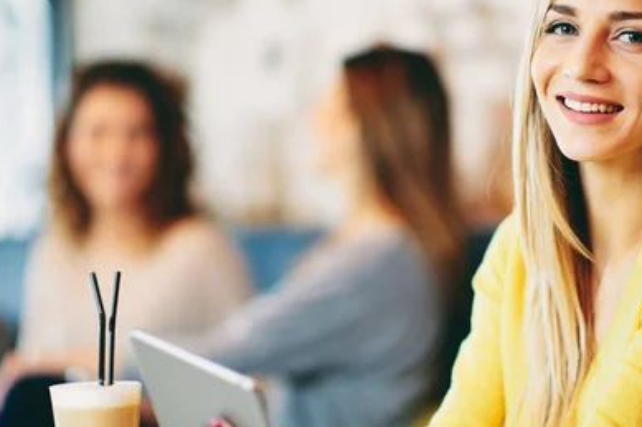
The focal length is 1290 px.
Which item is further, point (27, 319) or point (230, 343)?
point (27, 319)

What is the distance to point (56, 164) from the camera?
353cm

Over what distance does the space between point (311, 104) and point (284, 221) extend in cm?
38

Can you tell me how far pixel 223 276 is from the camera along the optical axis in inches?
131

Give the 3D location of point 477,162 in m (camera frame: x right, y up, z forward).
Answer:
(0.40, 0.13, 3.31)

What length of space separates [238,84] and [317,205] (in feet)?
1.61

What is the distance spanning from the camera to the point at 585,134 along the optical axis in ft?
4.59

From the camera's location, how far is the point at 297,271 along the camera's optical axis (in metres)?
3.28

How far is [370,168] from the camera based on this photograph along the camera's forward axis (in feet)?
9.04

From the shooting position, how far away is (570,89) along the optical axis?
1397 mm

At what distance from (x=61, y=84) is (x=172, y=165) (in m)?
1.35

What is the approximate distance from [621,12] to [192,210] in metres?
2.18

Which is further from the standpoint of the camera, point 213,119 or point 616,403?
point 213,119

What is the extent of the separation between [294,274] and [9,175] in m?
1.72

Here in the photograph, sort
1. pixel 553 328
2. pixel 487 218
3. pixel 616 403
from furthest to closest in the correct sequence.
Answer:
pixel 487 218 → pixel 553 328 → pixel 616 403

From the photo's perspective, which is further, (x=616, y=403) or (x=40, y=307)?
(x=40, y=307)

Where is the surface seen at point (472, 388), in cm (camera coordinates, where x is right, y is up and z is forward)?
(19, -22, 159)

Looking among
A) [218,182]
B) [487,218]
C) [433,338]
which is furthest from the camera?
[218,182]

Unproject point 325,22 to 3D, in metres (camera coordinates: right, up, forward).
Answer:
(0.01, 0.56, 3.74)

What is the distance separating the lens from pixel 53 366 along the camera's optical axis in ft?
9.93

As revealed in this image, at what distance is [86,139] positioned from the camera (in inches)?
135

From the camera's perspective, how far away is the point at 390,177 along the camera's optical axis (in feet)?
9.03

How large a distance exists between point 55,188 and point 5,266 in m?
0.83
